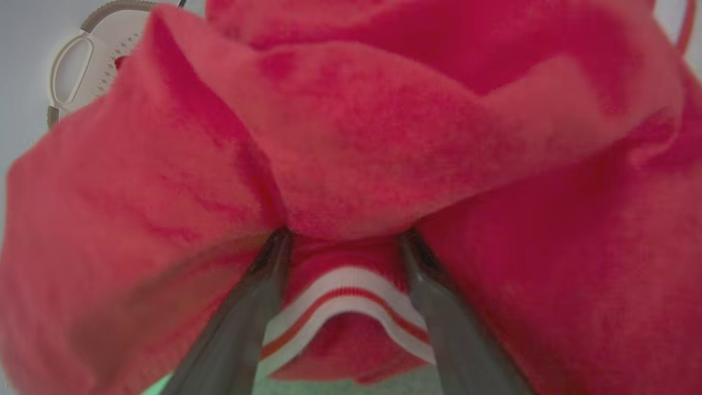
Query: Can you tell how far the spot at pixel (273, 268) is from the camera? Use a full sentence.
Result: The distance from the camera to the spot at pixel (273, 268) is 8.4 cm.
